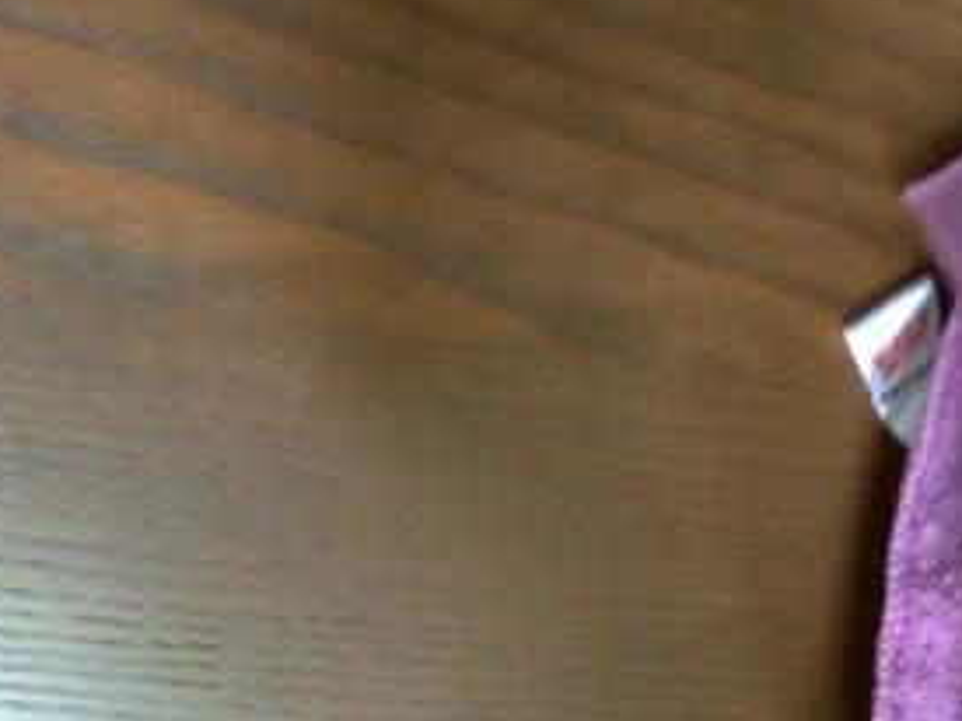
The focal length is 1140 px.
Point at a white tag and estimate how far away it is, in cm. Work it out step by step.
Position in the image: (897, 327)
Edges: (893, 295), (893, 432)
Size in the image = 432 - 295 = 137 px
Real size ≈ 2.7 cm
Depth = focal length × real size / size in the image = 1140 × 2.7 / 137 = 22.5 cm
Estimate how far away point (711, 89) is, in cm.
20.7
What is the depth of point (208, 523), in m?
0.191
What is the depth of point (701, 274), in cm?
21.2
